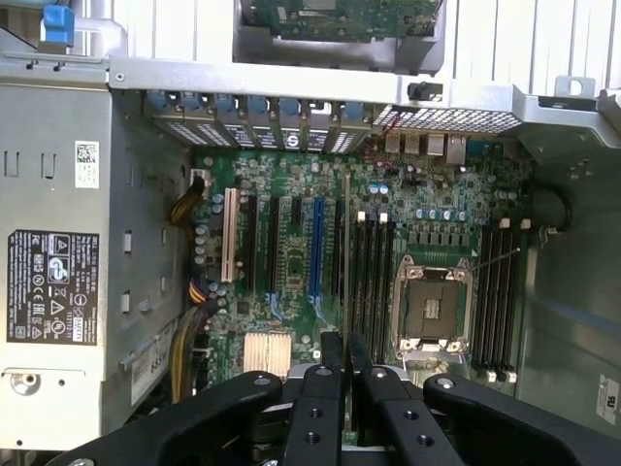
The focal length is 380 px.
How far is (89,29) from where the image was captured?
0.234 meters

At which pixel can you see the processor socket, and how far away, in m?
[427,306], 0.371 m

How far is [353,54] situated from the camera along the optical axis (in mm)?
369

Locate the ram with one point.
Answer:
(346, 252)

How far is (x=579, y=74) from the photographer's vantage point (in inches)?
15.21

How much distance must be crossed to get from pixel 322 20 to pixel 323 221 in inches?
6.86

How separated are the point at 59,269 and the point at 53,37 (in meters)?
0.130

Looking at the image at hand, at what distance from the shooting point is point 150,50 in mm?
367

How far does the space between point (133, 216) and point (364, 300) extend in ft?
0.718

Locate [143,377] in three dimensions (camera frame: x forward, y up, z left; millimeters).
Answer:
(278, -102, 122)

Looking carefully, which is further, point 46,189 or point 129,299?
point 129,299

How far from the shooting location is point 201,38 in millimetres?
369

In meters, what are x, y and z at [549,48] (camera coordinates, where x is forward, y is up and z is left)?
(0.384, 0.193, -0.244)

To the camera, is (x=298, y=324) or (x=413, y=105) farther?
(x=298, y=324)

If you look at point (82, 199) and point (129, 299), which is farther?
point (129, 299)

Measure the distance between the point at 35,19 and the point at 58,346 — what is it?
32.9 centimetres

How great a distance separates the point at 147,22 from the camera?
36.6cm

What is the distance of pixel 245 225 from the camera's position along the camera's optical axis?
0.359 meters

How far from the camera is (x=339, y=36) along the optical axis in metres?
0.346
